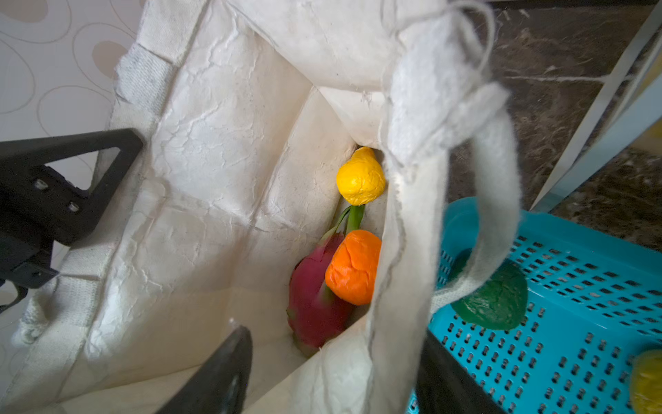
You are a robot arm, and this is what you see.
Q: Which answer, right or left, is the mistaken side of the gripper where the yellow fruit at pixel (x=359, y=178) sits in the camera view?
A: left
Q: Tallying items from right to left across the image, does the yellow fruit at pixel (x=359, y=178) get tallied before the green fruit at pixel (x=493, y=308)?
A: no
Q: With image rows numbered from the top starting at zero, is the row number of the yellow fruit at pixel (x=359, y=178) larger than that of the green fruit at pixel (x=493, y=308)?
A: no
